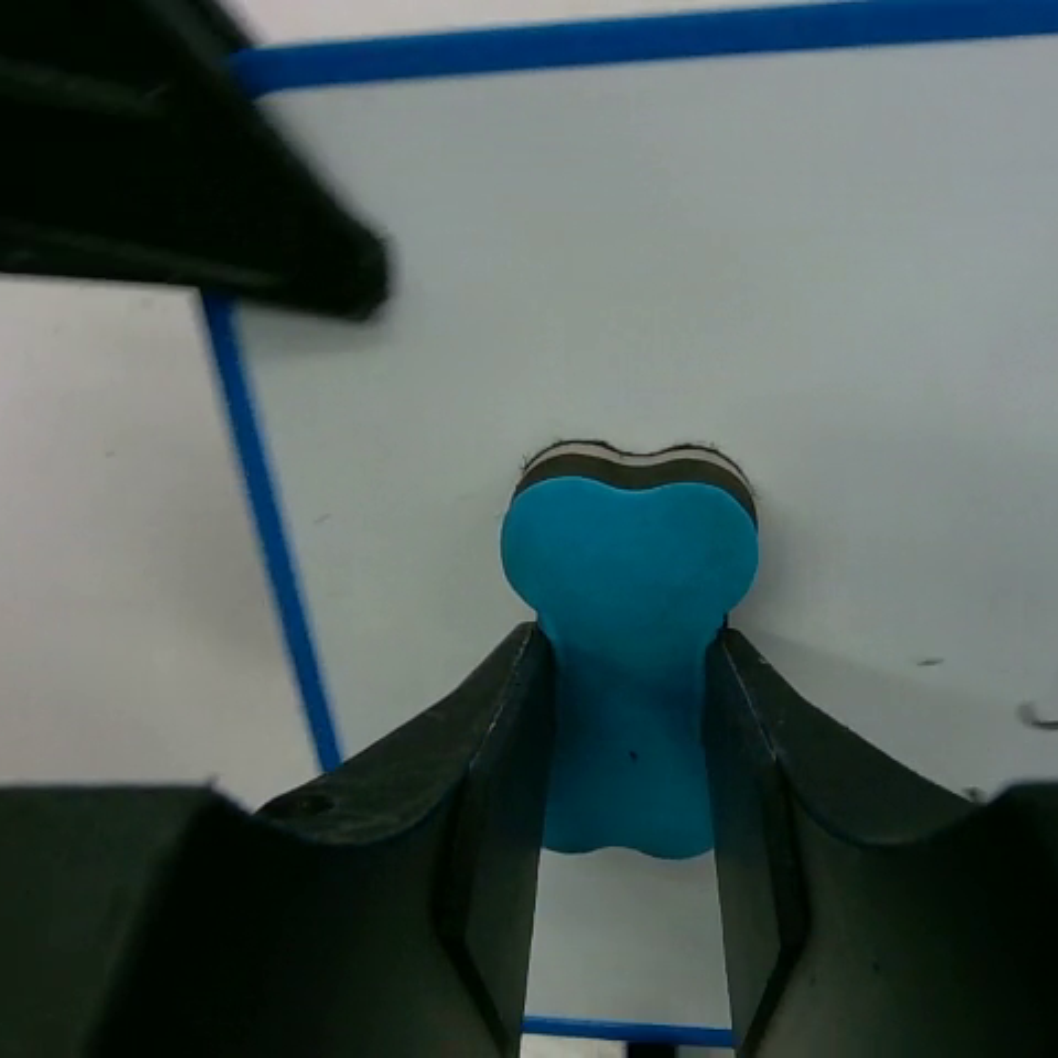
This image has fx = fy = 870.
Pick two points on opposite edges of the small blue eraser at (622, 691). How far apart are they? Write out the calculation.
Actual size ~ 6.8 cm
Endpoints: (615, 847), (633, 455)
Size in pixels = sqrt((633 - 615)**2 + (847 - 455)**2) = 392 px
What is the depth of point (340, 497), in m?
0.152
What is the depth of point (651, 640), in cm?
13.5
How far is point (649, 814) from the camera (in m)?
0.147
